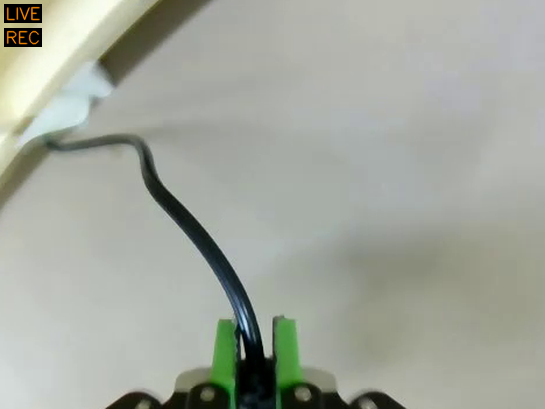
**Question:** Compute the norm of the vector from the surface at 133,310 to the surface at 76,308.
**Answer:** 7.7 cm

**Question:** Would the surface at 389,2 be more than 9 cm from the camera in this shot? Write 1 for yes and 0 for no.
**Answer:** 1

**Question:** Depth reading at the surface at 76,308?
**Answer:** 35.2 cm

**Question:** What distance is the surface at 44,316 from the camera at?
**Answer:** 37.7 cm

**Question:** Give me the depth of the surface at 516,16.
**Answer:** 17.9 cm

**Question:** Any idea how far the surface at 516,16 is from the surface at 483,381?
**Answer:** 20.6 cm

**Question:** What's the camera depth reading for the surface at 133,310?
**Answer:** 31.9 cm

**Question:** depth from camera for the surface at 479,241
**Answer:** 20.9 cm

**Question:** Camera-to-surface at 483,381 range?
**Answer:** 21.8 cm

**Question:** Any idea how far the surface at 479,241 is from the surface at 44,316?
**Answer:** 39.4 cm

